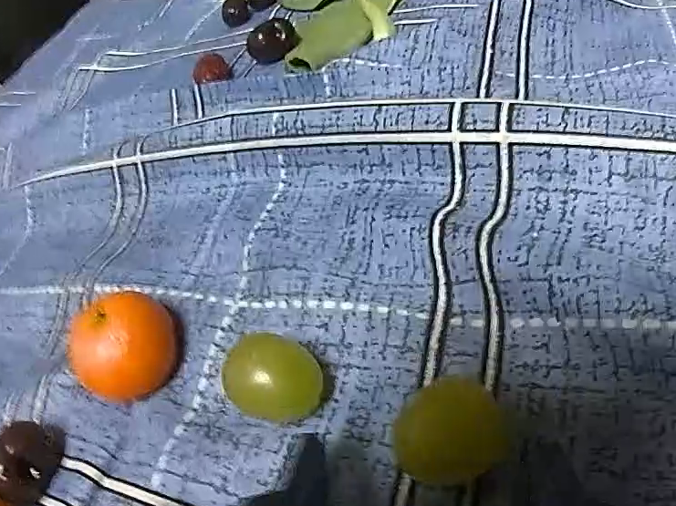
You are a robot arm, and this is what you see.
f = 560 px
How wide does the hand have to open to take the green fruit at [452, 432]? Tell me briefly. -> Width-wise, the green fruit at [452, 432] comes in at 1.0 in.
